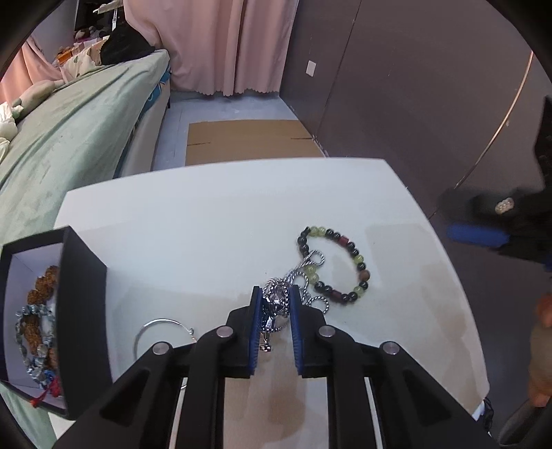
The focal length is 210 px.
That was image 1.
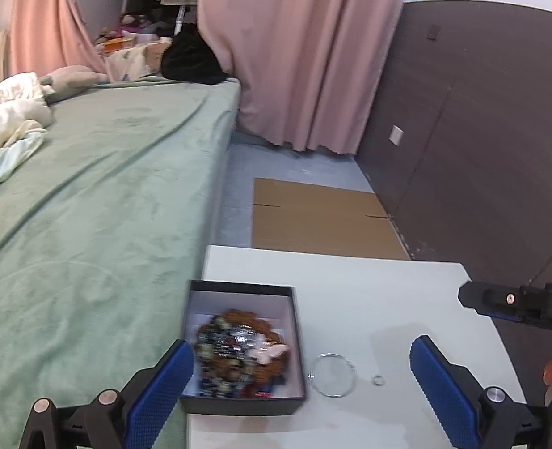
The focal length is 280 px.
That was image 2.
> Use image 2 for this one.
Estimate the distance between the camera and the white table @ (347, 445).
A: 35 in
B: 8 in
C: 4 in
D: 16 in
B
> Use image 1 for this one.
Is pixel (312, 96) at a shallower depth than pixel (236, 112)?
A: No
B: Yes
B
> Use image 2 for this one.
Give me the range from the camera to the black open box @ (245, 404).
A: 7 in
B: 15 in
A
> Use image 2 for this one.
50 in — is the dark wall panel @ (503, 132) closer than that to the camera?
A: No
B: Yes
B
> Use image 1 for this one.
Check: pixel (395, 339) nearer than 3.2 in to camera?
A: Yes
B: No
B
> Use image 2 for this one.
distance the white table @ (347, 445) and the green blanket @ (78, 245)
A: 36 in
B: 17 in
B
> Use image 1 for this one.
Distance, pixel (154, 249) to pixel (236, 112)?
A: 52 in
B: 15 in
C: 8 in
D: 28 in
A
